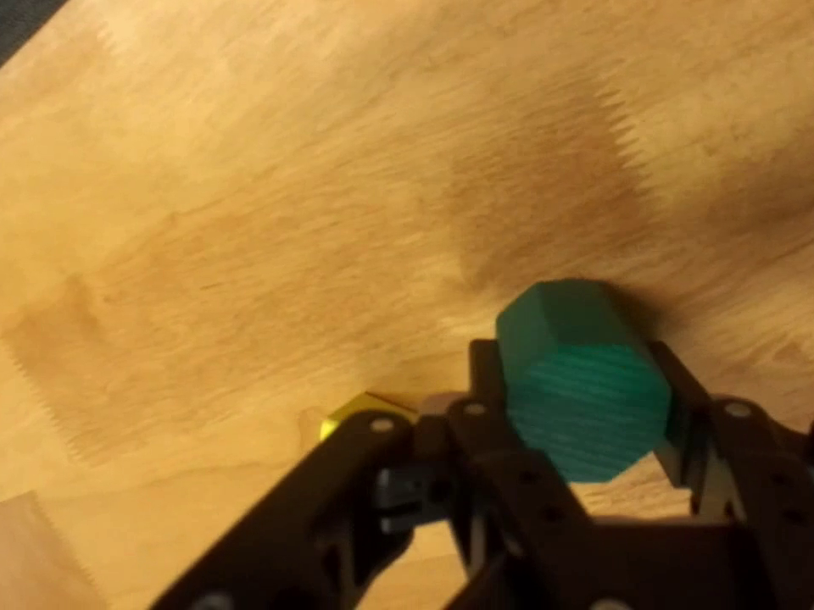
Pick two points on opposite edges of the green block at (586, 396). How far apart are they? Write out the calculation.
Physical size ≈ 5.2 cm
Edges: (519, 296), (632, 463)
Apparent size = √((632 − 519)² + (463 − 296)²) = 202 px
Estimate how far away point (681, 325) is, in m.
0.17
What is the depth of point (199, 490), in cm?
26.4
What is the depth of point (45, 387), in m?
0.28
